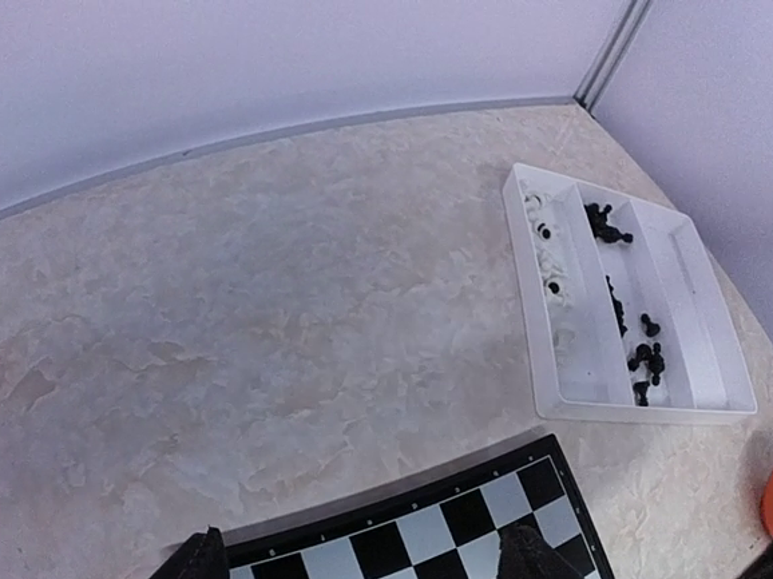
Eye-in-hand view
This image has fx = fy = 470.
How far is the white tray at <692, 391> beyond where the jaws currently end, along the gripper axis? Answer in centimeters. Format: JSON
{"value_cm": 22.9}
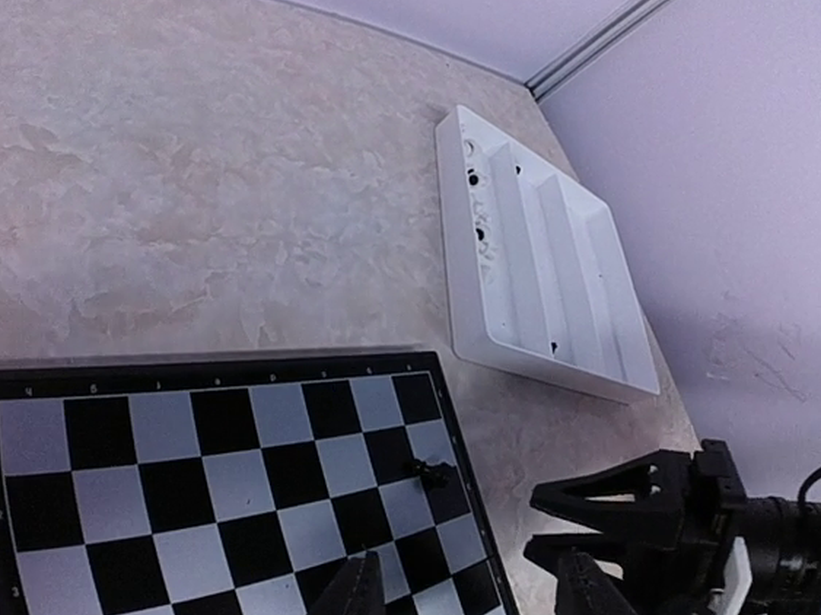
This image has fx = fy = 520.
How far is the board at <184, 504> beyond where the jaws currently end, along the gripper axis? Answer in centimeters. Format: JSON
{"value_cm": 8.1}
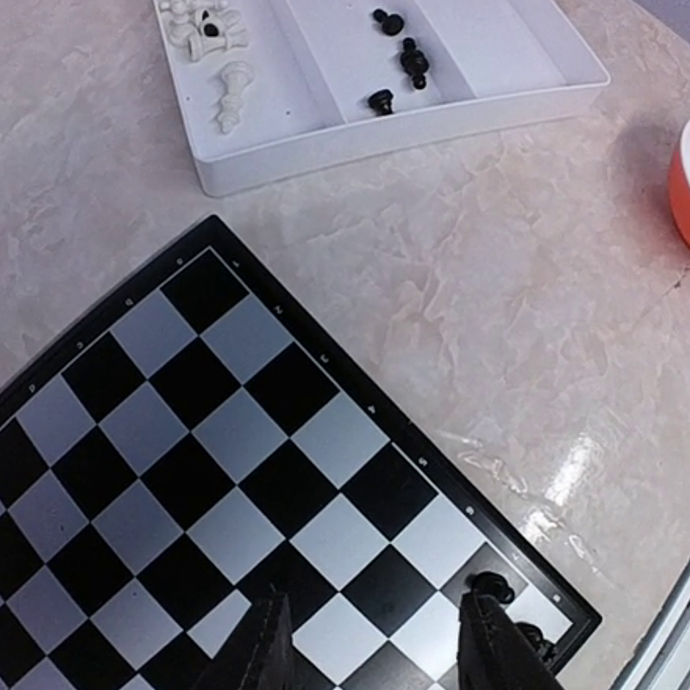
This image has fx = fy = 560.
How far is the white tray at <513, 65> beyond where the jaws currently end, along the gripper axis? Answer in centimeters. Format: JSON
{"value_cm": 33.3}
